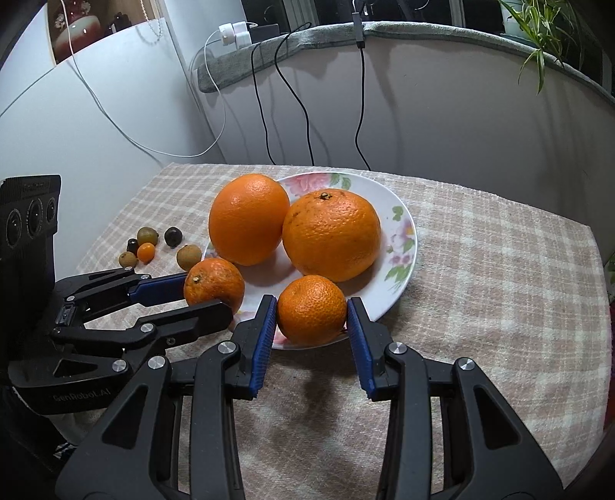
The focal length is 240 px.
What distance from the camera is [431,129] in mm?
348

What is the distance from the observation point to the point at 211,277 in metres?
0.125

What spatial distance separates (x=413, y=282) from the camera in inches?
6.84

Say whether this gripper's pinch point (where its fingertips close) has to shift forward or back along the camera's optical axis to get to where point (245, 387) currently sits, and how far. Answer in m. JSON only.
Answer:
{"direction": "back", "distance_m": 0.065}

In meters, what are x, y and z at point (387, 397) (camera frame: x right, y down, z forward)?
(0.027, 0.053, 0.065)

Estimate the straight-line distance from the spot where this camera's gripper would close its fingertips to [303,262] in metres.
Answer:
0.036

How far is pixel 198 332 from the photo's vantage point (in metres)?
0.107

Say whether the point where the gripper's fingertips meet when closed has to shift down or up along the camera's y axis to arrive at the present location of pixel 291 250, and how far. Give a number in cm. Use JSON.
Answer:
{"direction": "up", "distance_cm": 3.1}

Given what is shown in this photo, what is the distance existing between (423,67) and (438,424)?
441 mm

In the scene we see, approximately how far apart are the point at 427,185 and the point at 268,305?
0.745ft

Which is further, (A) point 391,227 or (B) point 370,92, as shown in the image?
(B) point 370,92

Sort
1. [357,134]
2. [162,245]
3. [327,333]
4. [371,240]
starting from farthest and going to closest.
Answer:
[357,134], [162,245], [371,240], [327,333]

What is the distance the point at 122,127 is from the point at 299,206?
0.500 metres

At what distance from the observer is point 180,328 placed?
99 millimetres

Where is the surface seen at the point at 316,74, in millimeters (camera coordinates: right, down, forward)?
(13, -313, 361)

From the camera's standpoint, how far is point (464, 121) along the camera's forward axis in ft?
0.988

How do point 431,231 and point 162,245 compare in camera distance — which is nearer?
point 431,231

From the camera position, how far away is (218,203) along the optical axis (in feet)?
0.583

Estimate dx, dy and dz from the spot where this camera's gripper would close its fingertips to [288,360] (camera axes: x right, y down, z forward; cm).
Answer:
(-1.6, 4.7, 2.4)

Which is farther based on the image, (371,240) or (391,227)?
(391,227)

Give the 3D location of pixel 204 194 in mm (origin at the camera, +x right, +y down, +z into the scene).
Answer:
(-159, -74, 331)

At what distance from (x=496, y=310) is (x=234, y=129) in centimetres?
63.8

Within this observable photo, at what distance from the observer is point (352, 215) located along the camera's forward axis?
150mm

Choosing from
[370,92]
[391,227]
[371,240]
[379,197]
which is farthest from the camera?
[370,92]

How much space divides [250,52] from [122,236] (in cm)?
43.2

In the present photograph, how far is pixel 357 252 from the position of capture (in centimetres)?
14.9

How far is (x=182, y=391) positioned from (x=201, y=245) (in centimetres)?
21.7
